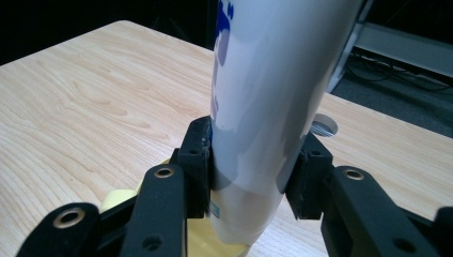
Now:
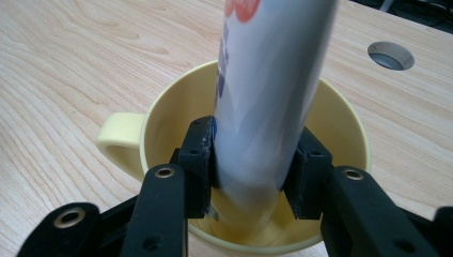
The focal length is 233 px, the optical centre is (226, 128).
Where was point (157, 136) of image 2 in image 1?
hidden
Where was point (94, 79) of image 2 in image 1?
[89, 151]
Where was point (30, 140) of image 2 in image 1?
[33, 205]
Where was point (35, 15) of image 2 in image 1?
[41, 95]
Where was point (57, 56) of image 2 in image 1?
[58, 131]
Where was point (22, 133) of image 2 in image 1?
[27, 199]
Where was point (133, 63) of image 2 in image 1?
[121, 136]
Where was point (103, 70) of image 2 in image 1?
[96, 142]
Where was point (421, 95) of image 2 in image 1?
[341, 156]
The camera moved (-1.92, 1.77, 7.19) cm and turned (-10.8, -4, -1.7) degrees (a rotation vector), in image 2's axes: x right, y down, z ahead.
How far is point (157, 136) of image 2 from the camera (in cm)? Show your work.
In image 1: hidden, so can't triangulate
Depth by eye ≈ 9.2 cm
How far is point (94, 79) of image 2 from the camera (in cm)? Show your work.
In image 1: (89, 151)
Lens distortion: small
Without the rotation = (89, 151) rotated by (10.8, 4, 1.7) degrees = (110, 103)
Disparity in y = 103 - 79 = 24 px
Pixels from centre = 103 - 128 = -25 px
Depth = (focal length * move down - pixels from centre * move ahead) / disparity = (233 * 1.77 - (-25) * 7.19) / 24 = (412.41 - (-179.75)) / 24 = 592.16 / 24 = 24.7 cm
